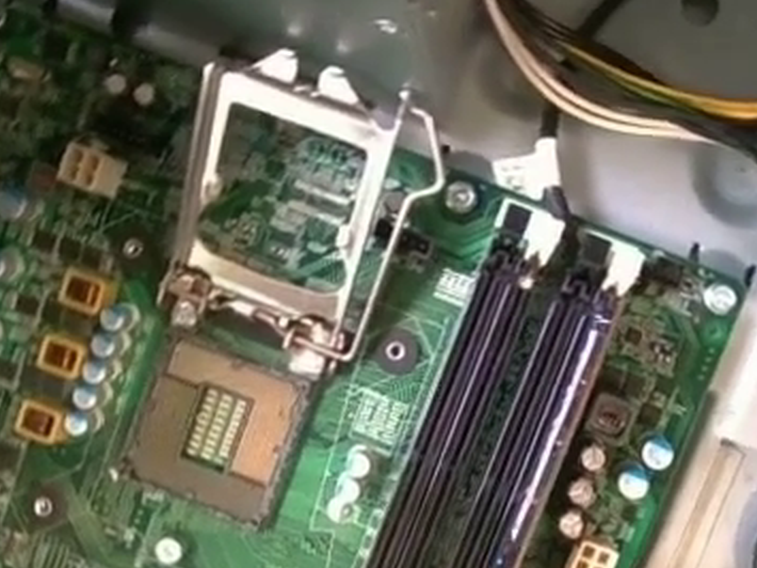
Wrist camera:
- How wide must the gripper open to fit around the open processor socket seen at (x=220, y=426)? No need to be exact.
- About 4cm, judging by the image.
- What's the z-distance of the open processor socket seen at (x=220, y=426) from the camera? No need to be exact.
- Roughly 23cm.
